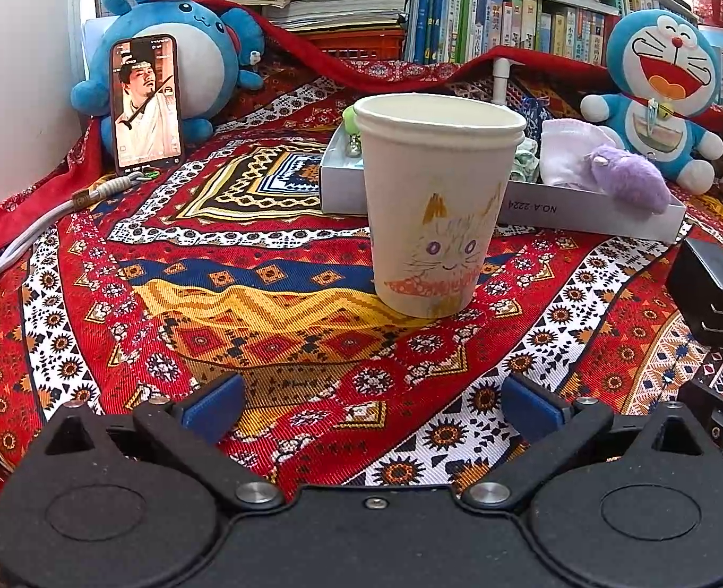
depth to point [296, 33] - 47cm
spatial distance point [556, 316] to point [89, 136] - 50cm
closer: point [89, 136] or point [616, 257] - point [616, 257]
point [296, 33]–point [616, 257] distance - 50cm
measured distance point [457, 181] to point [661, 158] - 46cm
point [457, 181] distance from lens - 14cm
